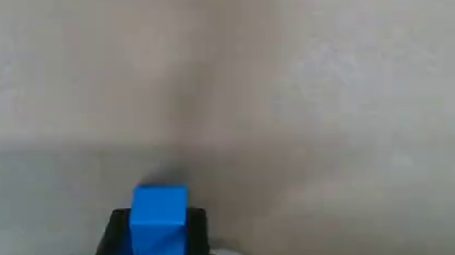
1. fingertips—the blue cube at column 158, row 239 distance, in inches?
0.7 inches, roughly.
